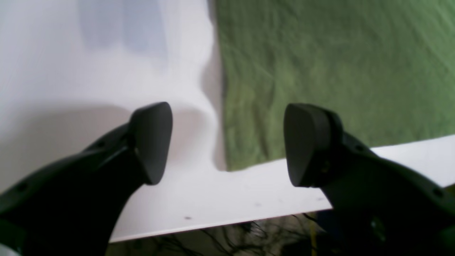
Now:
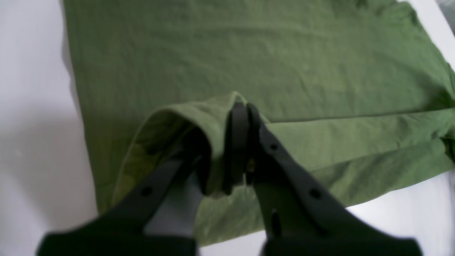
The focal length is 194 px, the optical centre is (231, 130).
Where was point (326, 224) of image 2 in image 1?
on the gripper
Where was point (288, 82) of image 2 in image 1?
out of view
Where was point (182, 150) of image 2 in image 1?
on the gripper
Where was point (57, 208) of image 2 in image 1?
out of view
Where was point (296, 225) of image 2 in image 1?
on the gripper
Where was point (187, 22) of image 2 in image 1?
out of view
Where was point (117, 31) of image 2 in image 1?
out of view
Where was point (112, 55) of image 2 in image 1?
out of view
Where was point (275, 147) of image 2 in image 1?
on the gripper
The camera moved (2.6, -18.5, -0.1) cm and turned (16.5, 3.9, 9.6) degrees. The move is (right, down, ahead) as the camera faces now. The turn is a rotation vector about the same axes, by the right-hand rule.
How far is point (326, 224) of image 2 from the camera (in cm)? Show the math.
In image 1: it moves with the camera, so can't triangulate
Depth: about 5.3 cm
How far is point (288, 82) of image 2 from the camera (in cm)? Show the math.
In image 1: out of view, so can't triangulate
Depth: about 26.2 cm
